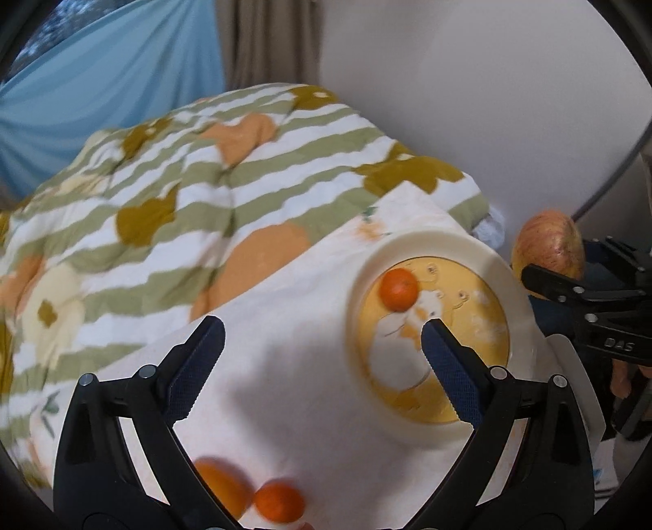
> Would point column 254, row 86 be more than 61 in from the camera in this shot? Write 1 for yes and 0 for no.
0
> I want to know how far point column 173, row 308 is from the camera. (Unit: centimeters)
33.3 cm
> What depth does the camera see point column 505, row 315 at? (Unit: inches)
8.1 in
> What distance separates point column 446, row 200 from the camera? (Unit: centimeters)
43.8 cm
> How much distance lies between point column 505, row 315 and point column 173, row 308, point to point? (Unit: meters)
0.442 m
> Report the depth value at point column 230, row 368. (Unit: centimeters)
17.9 cm
